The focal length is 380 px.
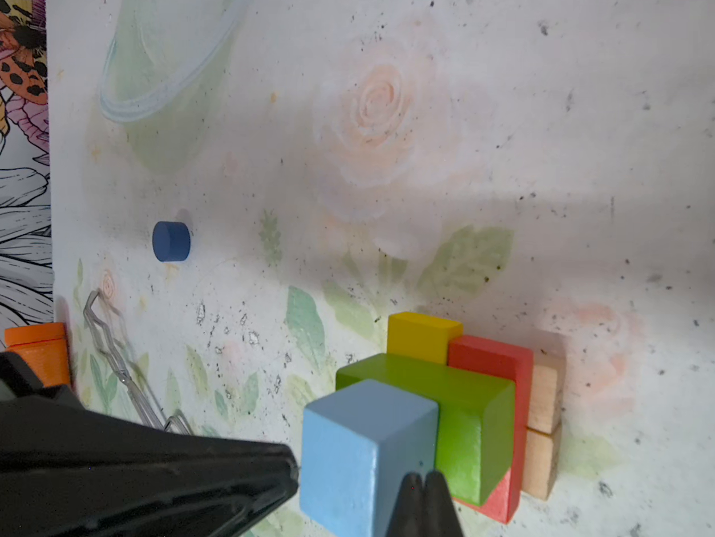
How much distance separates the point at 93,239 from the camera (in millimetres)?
479

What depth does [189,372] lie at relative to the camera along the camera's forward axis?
0.350 meters

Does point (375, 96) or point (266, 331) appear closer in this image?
point (375, 96)

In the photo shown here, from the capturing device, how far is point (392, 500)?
0.335 ft

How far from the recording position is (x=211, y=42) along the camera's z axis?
0.305m

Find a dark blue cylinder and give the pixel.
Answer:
[171,241]

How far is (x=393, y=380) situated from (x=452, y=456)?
3.1 centimetres

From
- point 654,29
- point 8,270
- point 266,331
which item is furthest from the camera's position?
point 8,270

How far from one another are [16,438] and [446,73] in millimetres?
190

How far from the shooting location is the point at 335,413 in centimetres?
11.0

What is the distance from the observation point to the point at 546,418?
0.136 m

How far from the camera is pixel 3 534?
100 mm

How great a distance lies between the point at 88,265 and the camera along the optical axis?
0.493 metres

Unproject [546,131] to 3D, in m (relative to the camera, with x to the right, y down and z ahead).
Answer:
(0.077, -0.052, 0.145)

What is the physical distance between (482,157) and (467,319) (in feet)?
0.227

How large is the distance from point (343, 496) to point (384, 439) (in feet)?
0.064

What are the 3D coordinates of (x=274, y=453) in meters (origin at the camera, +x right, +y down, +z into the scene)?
(-0.024, 0.053, 0.123)

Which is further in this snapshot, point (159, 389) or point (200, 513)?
point (159, 389)
